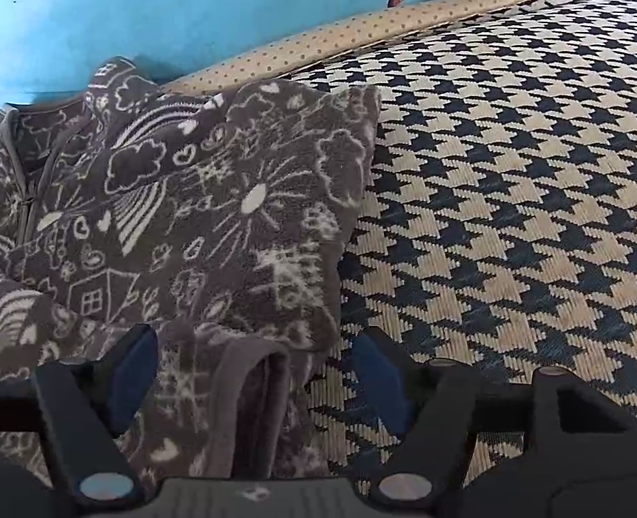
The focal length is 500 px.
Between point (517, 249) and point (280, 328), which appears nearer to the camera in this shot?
point (280, 328)

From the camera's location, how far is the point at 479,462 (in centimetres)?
14.2

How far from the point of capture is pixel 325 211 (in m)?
0.20

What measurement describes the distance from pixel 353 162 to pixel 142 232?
0.11 meters

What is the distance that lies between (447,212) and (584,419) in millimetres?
156

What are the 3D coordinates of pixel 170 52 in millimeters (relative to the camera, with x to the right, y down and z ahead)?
(-115, -163, 366)

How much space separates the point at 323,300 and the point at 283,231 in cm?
3.0

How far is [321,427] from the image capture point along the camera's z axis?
0.18 metres

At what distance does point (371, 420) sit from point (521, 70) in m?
0.22

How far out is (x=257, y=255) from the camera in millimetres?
181

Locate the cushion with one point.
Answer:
(556, 188)

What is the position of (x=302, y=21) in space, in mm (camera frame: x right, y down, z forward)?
(-9, -181, 360)

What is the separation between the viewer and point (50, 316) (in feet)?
0.75

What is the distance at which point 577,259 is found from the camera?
188 mm

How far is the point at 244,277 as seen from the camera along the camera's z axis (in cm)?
17.5

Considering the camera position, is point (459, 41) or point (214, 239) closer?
point (214, 239)

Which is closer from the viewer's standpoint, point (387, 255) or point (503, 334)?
point (503, 334)

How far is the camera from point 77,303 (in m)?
0.24
